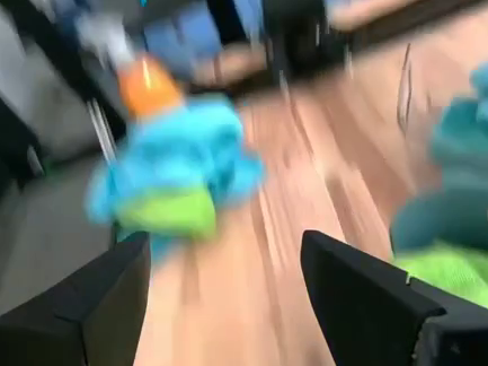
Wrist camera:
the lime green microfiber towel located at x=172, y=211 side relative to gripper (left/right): left
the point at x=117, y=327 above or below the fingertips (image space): below
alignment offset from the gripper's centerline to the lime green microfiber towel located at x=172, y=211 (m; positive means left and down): [0.04, 0.15]
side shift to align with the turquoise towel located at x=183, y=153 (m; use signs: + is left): 0.03
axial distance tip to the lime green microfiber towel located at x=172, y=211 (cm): 34
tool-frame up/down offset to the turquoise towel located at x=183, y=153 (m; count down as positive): 0.08
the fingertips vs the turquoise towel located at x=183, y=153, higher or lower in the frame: lower
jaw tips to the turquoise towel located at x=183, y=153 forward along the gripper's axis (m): 0.38
